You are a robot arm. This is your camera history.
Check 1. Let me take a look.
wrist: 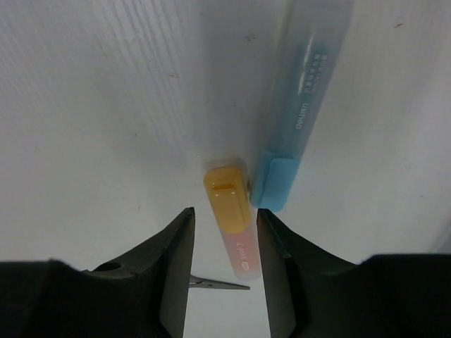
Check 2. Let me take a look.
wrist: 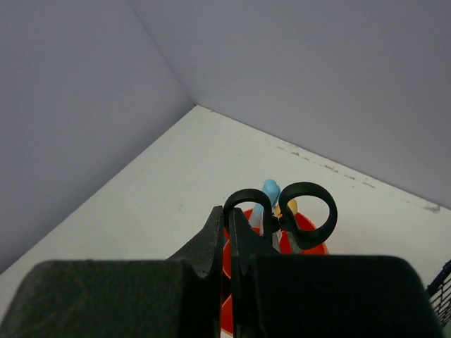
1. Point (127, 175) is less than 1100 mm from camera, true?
Yes.
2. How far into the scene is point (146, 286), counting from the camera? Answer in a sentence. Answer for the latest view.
Point (146, 286) sits about 32 mm away.
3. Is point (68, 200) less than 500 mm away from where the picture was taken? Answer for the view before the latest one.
Yes.
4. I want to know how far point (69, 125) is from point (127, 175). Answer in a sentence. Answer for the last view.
The distance is about 191 mm.
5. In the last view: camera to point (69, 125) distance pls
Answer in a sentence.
It's about 705 mm away.
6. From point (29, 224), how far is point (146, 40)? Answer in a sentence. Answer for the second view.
That's roughly 585 mm.
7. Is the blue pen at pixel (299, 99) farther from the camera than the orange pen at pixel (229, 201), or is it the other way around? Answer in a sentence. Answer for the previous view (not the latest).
I'd go with the orange pen.
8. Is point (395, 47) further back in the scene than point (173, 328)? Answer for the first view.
Yes.
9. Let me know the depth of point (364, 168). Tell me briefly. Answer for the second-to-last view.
168 mm.
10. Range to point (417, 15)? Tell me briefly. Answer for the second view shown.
Estimated at 223 mm.
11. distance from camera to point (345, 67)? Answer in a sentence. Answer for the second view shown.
I'd say 315 mm.
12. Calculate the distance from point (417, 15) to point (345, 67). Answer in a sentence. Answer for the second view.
It's about 94 mm.
